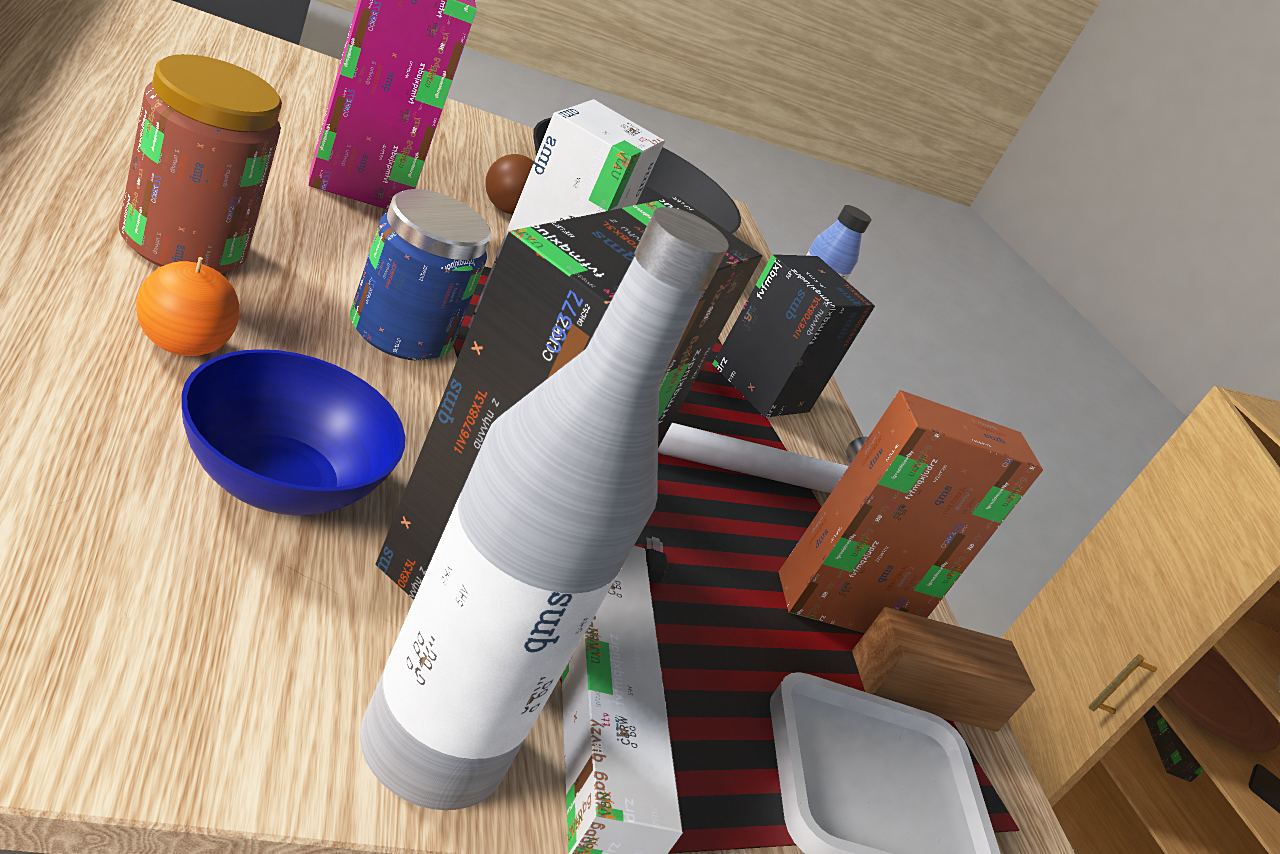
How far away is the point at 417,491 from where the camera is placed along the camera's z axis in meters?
0.603

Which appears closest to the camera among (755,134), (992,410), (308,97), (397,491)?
(397,491)

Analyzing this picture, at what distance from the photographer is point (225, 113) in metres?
0.721

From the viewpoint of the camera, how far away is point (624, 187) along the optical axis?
2.654ft

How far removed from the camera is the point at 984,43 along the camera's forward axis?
422.6 cm

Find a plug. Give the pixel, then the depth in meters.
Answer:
[655, 559], 0.725 meters

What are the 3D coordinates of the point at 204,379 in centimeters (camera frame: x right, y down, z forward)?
(-24.9, -2.7, 64.2)

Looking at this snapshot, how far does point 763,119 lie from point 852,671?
3657mm

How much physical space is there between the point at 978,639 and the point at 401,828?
41.5 centimetres

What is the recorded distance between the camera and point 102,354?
68.4 centimetres

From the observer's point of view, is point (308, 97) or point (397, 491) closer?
point (397, 491)

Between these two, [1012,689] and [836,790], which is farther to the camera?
[1012,689]

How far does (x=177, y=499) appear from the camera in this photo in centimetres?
61.6

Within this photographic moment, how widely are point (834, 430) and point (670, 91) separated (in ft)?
10.431

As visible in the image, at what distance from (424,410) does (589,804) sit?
0.335 metres

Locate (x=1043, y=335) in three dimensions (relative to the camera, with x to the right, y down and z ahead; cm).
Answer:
(135.5, -30.7, 376.6)

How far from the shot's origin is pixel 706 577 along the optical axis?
75.7 centimetres

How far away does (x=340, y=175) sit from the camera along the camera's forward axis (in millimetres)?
961
